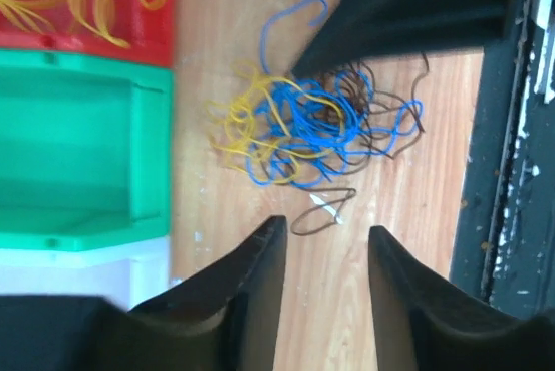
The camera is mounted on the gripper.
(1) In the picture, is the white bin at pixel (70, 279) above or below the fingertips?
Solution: The white bin at pixel (70, 279) appears below the fingertips in the picture.
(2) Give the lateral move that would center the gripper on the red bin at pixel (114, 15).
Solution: Looks like 15.7 cm left.
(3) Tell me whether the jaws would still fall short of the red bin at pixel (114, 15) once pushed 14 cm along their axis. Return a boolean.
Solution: true
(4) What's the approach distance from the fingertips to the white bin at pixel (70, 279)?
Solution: Approximately 7.4 cm.
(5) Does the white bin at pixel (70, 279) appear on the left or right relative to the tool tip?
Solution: Left, no doubt.
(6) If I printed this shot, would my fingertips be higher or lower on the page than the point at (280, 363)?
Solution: The fingertips are higher in the shot.
